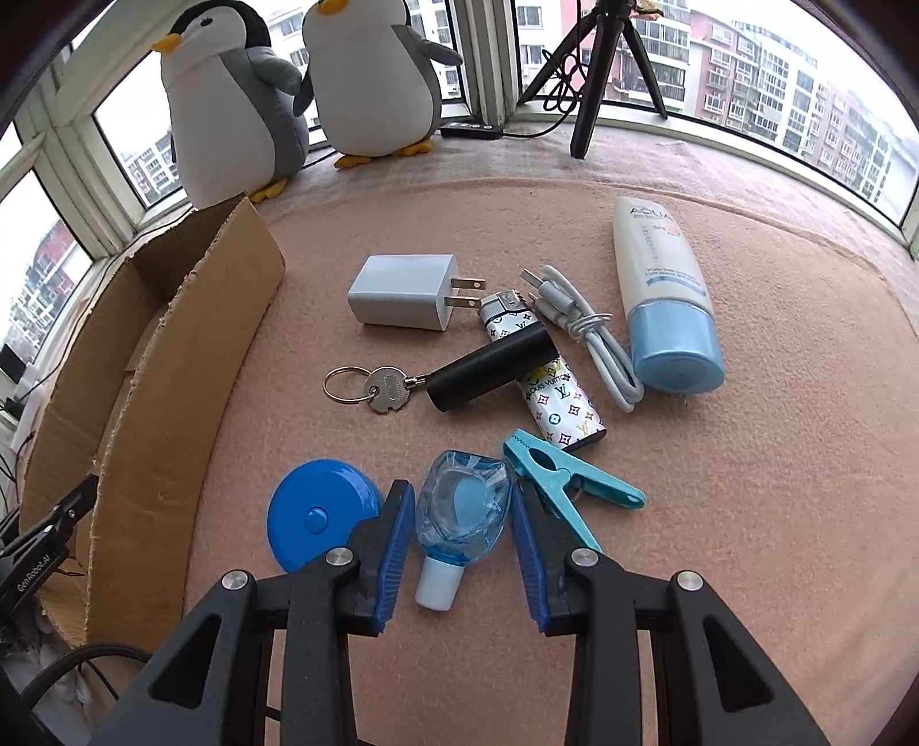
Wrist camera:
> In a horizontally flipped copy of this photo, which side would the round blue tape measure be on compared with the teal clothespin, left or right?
right
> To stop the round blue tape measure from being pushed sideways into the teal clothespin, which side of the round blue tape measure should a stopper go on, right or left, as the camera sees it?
right
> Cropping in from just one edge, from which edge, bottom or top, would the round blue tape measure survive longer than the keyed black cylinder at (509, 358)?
top
